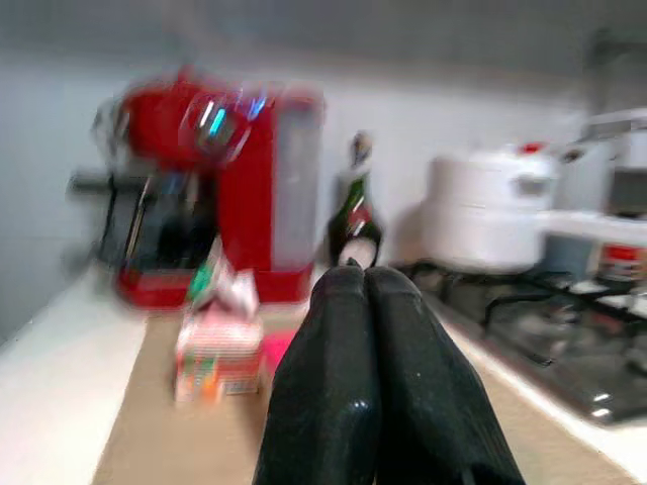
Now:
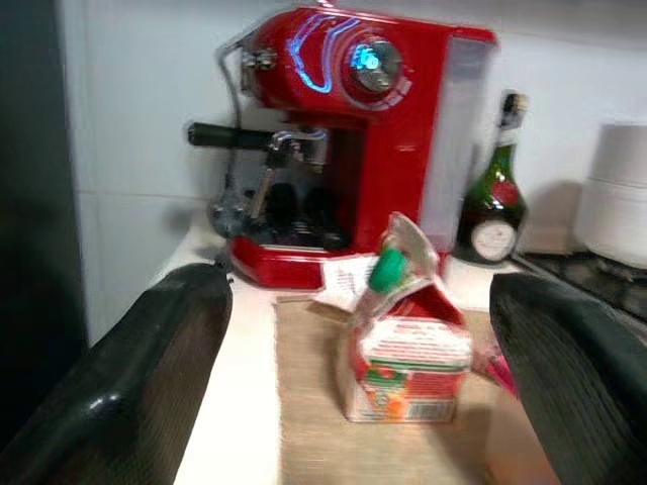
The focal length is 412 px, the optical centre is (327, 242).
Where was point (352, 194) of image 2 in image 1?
[217, 228]
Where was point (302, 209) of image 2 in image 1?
[188, 243]
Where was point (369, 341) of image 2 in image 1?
[184, 336]
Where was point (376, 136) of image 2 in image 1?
[227, 180]
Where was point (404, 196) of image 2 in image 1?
[257, 227]
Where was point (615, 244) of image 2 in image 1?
[443, 252]
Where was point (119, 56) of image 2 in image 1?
[8, 118]
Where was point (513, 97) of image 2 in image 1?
[358, 139]
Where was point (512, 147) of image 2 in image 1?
[363, 179]
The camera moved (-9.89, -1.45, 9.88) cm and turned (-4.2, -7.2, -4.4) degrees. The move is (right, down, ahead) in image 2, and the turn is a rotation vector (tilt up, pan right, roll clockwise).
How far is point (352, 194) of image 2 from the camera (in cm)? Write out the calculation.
In image 1: (217, 228)
Lens distortion: small
Without the rotation = (217, 228) rotated by (4.2, 7.2, 4.4) degrees = (273, 192)
Shift in x = 273 - 352 = -79 px
Pixels from centre = 273 - 327 = -54 px
Depth = (focal length × move right - pixels from centre × move ahead) / shift = (412 × (-9.89) - (-54) × 9.88) / (-79) = (-4074.68 - (-533.52)) / (-79) = -3541.16 / (-79) = 44.8 cm
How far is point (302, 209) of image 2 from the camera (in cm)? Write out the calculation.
In image 1: (188, 243)
Lens distortion: small
Without the rotation = (188, 243) rotated by (4.2, 7.2, 4.4) degrees = (245, 205)
Shift in x = 245 - 302 = -57 px
Pixels from centre = 245 - 327 = -82 px
Depth = (focal length × move right - pixels from centre × move ahead) / shift = (412 × (-9.89) - (-82) × 9.88) / (-57) = (-4074.68 - (-810.16)) / (-57) = -3264.52 / (-57) = 57.3 cm
